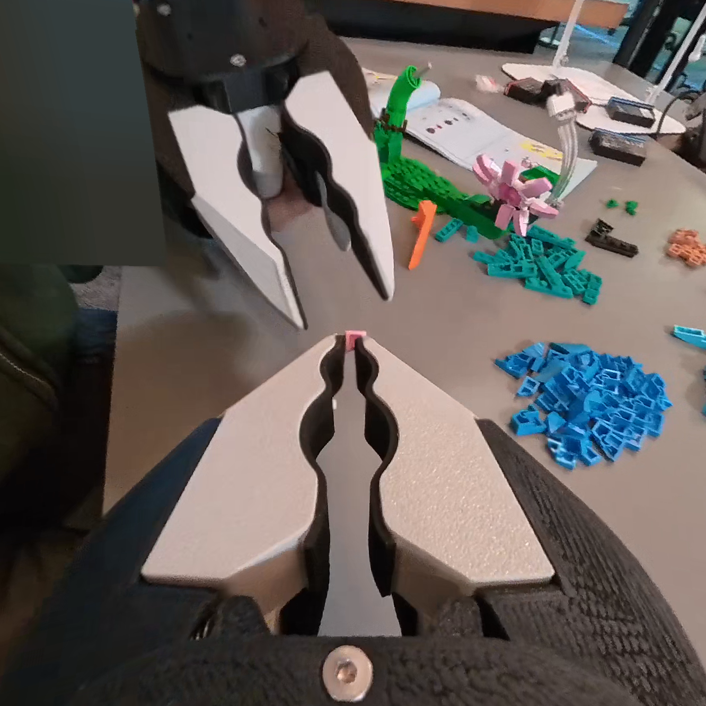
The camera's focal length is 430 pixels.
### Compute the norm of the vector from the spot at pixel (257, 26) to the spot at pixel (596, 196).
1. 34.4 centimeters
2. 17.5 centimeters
1. 34.4 centimeters

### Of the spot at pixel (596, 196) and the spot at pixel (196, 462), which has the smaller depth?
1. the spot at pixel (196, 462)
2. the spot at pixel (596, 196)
1. the spot at pixel (196, 462)

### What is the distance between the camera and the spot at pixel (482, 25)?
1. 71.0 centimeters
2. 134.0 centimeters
1. 71.0 centimeters

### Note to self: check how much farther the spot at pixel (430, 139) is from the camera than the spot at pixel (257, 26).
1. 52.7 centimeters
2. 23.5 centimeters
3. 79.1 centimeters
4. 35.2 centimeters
2. 23.5 centimeters

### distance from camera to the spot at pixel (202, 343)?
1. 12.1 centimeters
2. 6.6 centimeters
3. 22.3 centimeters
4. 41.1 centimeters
3. 22.3 centimeters

